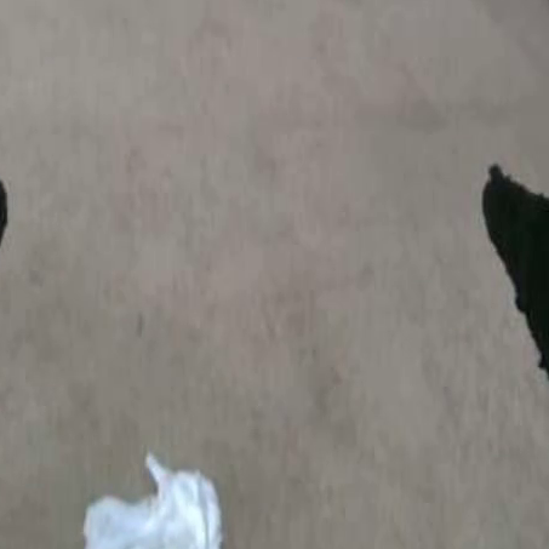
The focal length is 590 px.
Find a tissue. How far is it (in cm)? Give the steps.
Position in the image: (155, 532)
Endpoints: (84, 519), (221, 519)
Apparent span = 221 - 84 = 137 px
Physical span ≈ 10.8 cm
Distance = focal length · physical span / apparent span = 590 · 10.8 / 137 = 46.5 cm
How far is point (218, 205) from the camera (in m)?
0.735
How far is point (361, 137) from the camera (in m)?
0.847
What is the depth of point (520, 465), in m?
0.523
